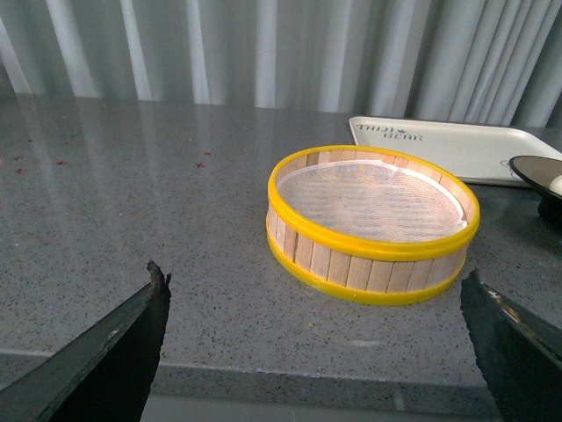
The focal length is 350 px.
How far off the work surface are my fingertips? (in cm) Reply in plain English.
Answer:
The fingertips are 16.0 centimeters off the work surface.
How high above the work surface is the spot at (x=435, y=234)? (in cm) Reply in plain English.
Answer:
The spot at (x=435, y=234) is 3.2 centimeters above the work surface.
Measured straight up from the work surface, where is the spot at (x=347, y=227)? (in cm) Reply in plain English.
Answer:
Relative to the work surface, the height of the spot at (x=347, y=227) is 3.0 centimeters.
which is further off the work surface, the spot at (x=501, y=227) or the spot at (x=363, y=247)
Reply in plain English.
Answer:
The one that's higher is the spot at (x=363, y=247).
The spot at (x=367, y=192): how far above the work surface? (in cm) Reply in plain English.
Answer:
Measured up from the work surface, the spot at (x=367, y=192) is at 3.0 centimeters.
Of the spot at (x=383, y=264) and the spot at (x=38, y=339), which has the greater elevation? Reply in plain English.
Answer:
Of the spot at (x=383, y=264) and the spot at (x=38, y=339), the spot at (x=383, y=264) is higher.
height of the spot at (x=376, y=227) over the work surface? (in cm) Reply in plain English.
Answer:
The spot at (x=376, y=227) is 2.8 centimeters above the work surface.
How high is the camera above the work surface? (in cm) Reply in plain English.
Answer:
The lens's height over the work surface is 23.2 centimeters.
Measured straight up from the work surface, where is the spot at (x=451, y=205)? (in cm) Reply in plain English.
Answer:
Measured up from the work surface, the spot at (x=451, y=205) is at 4.4 centimeters.
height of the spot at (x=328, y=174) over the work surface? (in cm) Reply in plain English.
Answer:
The spot at (x=328, y=174) is 3.6 centimeters above the work surface.
